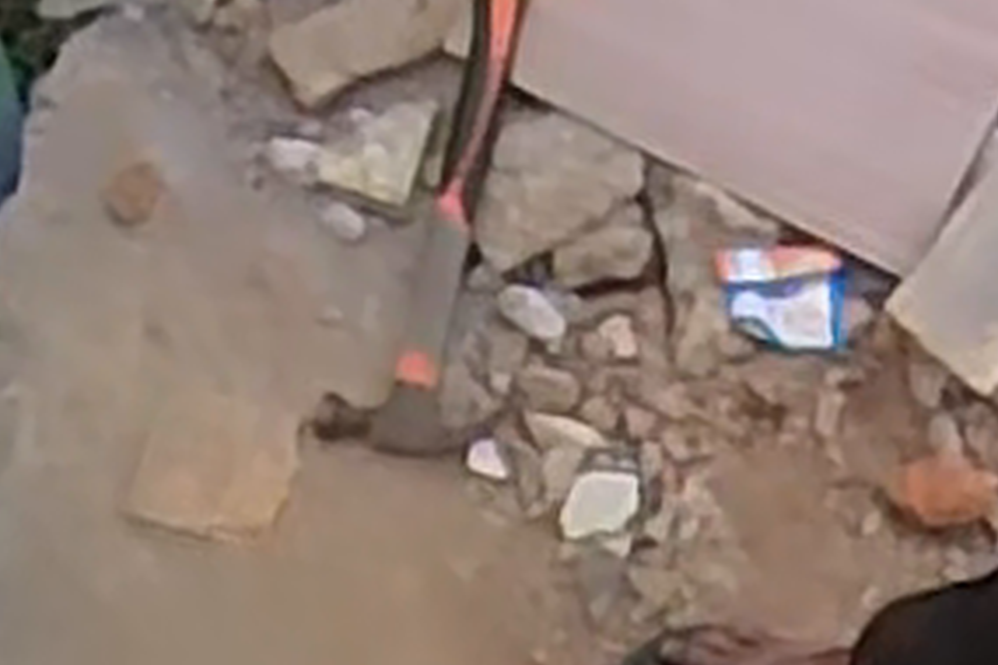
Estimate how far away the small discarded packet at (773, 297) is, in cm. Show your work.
Edges: (722, 297), (846, 297)
Real span ≈ 8.4 cm
Span in pixels = 846 - 722 = 124 px
Focal length ≈ 2290 px
Distance from the camera = focal length · real span / span in pixels = 2290 · 8.4 / 124 = 155.1 cm
